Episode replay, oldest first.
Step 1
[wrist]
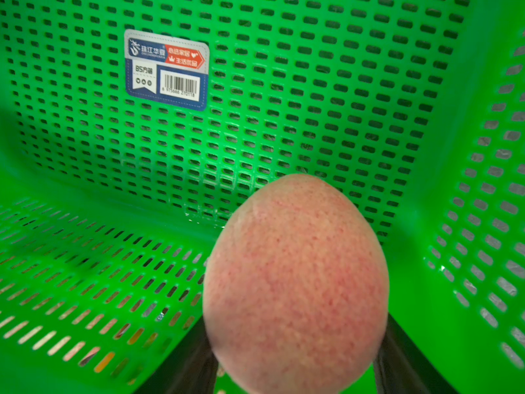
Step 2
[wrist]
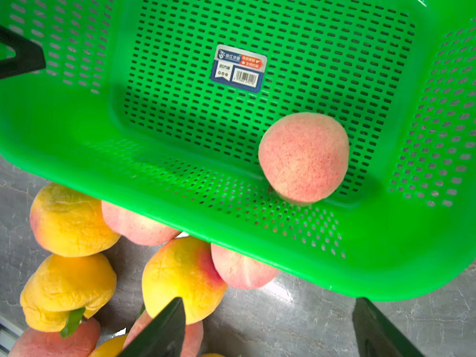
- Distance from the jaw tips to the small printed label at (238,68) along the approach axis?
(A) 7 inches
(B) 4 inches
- (A) 7 inches
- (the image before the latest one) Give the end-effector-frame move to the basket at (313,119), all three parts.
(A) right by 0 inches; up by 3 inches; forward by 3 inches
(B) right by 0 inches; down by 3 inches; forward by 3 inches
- (A) right by 0 inches; up by 3 inches; forward by 3 inches
